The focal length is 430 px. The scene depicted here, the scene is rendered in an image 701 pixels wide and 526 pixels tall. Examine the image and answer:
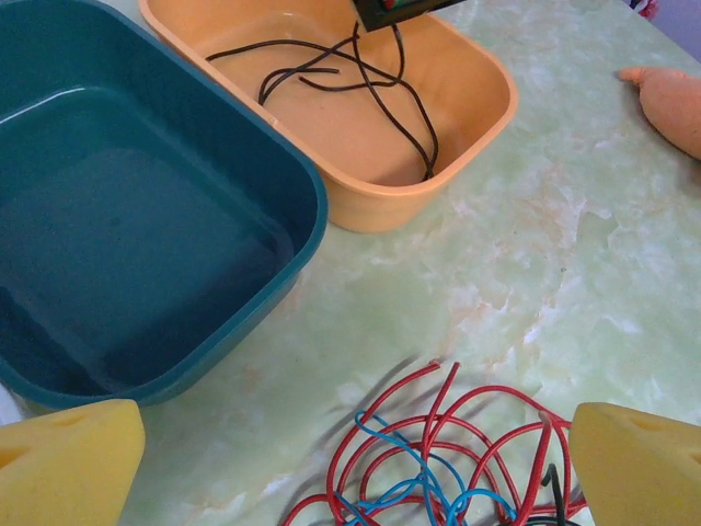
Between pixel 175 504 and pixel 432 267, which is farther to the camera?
pixel 432 267

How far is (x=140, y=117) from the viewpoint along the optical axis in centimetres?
30.1

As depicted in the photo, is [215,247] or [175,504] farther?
[215,247]

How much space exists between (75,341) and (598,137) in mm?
423

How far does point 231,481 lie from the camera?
21.4cm

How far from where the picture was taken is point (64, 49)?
277mm

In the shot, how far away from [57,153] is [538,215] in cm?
33.9

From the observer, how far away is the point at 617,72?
42.6 cm

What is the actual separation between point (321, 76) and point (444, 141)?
0.115 metres

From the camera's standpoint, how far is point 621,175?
0.359 m

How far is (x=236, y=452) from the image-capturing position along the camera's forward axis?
22.0 centimetres

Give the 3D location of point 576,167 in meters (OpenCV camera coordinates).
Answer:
(0.188, -0.079, 0.356)

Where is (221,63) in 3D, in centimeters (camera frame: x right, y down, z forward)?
(-10.3, -15.9, 34.1)

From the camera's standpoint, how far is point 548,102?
388 millimetres

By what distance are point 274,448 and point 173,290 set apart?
10.6cm

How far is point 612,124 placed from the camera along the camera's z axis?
15.28 inches

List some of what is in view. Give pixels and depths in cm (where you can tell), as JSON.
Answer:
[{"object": "red cable", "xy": [380, 400]}, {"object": "table", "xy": [548, 252], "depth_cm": 31.0}]

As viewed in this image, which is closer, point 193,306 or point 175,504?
point 175,504
